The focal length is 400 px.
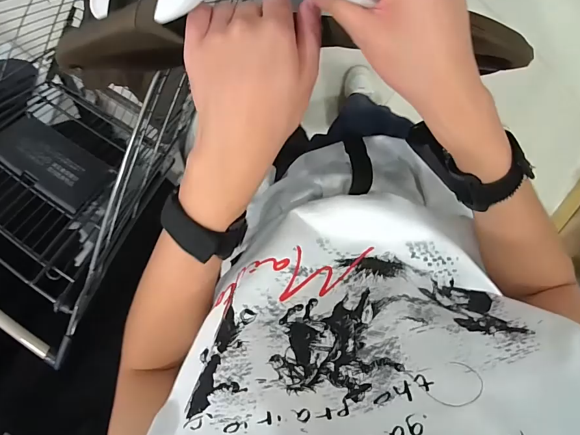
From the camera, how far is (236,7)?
0.255m

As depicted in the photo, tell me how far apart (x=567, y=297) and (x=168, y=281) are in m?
0.314

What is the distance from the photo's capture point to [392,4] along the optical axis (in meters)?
0.197

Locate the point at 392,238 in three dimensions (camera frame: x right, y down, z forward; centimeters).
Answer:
(8.3, 1.7, 31.7)

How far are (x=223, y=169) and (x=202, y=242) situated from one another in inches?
2.11

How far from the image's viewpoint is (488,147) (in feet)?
0.765

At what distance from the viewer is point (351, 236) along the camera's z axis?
0.322m

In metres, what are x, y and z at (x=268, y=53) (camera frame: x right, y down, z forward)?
(-0.013, -0.101, 0.231)

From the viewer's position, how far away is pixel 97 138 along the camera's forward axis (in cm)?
83.4

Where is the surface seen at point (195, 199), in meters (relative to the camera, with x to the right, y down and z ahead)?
(-0.063, -0.011, 0.262)

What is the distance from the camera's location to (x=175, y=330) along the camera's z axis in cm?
30.3

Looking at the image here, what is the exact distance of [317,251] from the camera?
315 millimetres

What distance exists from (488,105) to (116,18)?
0.270 m

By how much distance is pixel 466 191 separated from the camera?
0.266 metres

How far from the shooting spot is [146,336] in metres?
0.313
